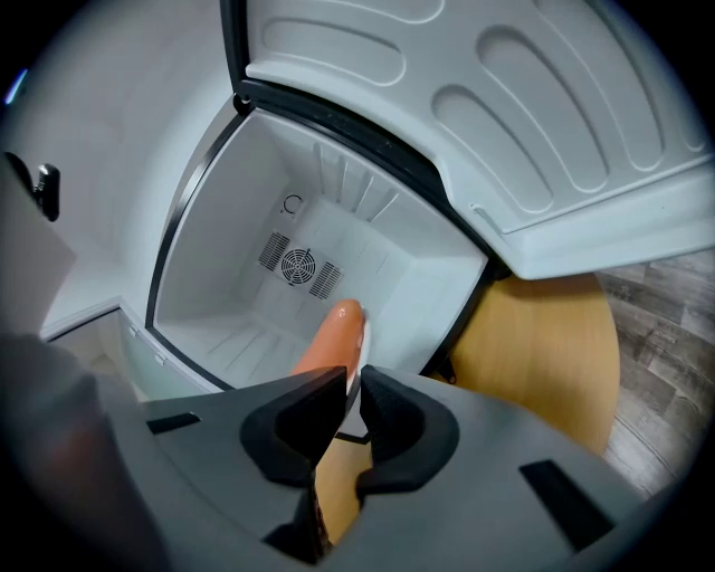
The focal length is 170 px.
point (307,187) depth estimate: 35 centimetres
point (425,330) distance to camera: 27 centimetres
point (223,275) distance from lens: 32 centimetres
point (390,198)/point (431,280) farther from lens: point (431,280)
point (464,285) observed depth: 24 centimetres
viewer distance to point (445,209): 19 centimetres
